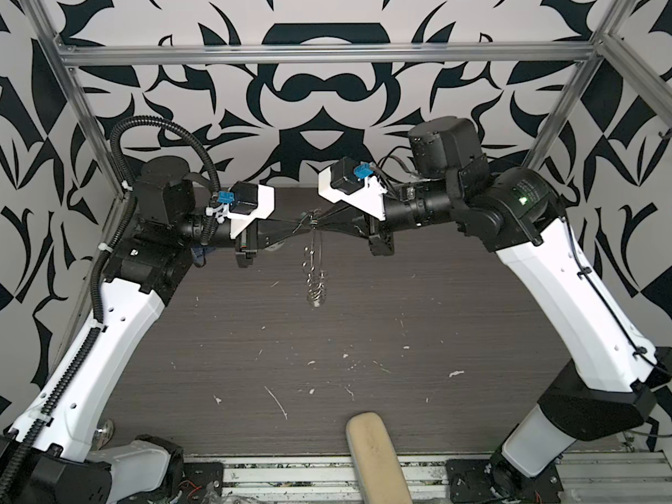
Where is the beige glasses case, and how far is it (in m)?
(378, 462), 0.746 m
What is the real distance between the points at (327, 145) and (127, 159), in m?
0.56
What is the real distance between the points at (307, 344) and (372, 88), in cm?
63.5
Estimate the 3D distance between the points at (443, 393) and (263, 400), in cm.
36.8
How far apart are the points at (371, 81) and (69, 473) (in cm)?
94.5
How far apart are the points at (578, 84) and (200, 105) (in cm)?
91.3
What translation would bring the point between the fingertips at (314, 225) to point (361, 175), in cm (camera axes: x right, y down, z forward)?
4.8, -5.4, -12.0
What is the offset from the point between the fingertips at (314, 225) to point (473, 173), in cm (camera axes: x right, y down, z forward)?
17.0, -5.5, -12.4
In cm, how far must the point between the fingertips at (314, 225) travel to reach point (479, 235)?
22.2
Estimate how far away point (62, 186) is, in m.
1.00
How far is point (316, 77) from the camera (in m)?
1.01
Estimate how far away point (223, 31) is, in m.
0.92
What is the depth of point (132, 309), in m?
0.46
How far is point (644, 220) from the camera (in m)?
0.83
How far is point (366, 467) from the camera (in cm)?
74.5
